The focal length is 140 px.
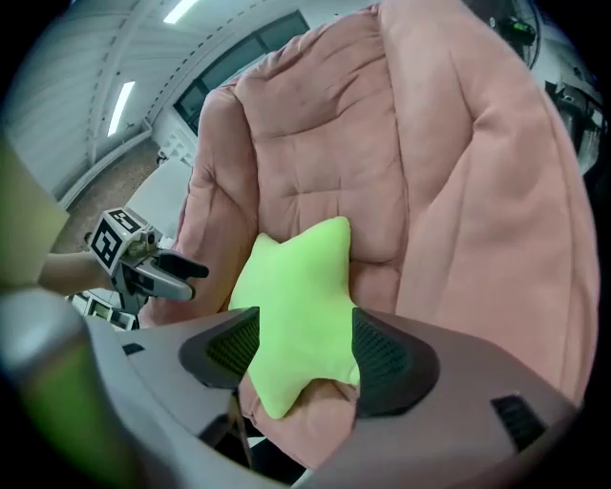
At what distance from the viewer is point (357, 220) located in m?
0.244

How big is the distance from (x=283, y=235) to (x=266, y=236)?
4.2 cm

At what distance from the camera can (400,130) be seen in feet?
0.471

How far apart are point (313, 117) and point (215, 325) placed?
0.330 metres

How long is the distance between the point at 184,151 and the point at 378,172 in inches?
184.08

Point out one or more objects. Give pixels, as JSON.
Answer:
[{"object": "pillow", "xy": [297, 297]}]

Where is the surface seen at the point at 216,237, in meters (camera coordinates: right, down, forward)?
(-0.213, -0.011, 0.313)

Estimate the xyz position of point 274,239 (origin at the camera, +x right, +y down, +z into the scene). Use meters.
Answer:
(-0.080, -0.007, 0.370)

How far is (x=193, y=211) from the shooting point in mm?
304

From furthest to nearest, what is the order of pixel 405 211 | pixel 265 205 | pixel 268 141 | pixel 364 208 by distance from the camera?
pixel 265 205 > pixel 268 141 > pixel 364 208 > pixel 405 211

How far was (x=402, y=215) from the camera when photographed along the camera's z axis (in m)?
0.190

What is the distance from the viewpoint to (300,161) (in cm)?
28.6

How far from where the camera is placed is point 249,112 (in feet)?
0.873

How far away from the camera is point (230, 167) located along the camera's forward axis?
322 millimetres

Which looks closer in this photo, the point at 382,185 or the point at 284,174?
the point at 382,185

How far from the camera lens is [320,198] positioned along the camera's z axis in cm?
29.3

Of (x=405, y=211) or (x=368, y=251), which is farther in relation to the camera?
(x=368, y=251)

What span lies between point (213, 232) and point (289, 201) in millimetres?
198
